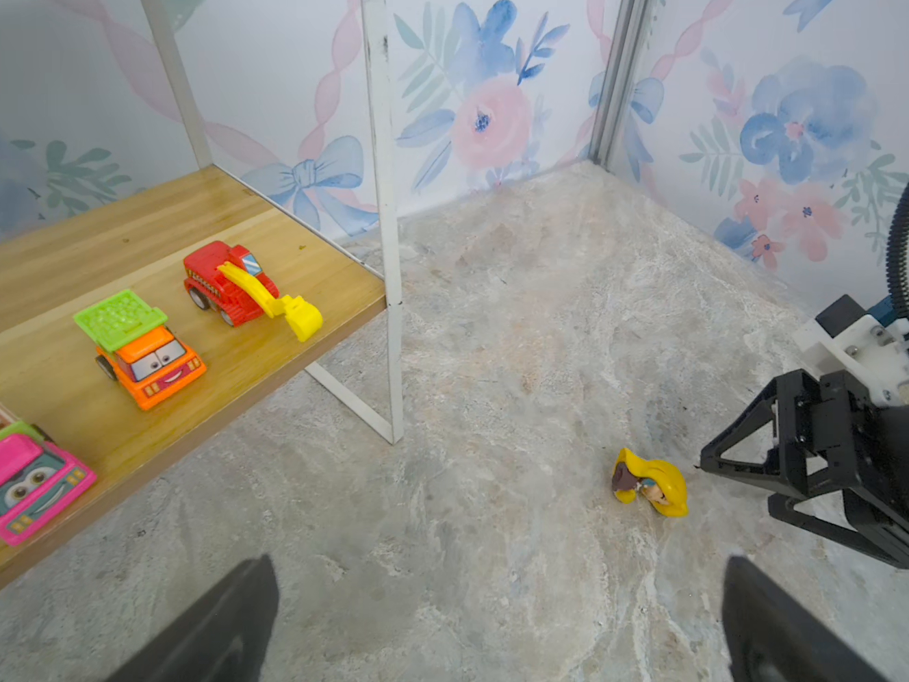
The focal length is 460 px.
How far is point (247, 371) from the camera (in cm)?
23.1
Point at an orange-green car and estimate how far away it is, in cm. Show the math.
Position in the image: (146, 361)
Endpoints: (101, 301), (174, 393)
Size in the image = sqrt((174 - 101)**2 + (393 - 301)**2) = 117 px
Actual size ~ 5.2 cm
Depth = focal length * actual size / size in the image = 460 * 5.2 / 117 = 20.4 cm
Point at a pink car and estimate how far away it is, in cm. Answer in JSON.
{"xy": [23, 481], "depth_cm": 16.5}
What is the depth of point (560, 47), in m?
0.656
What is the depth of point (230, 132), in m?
0.460
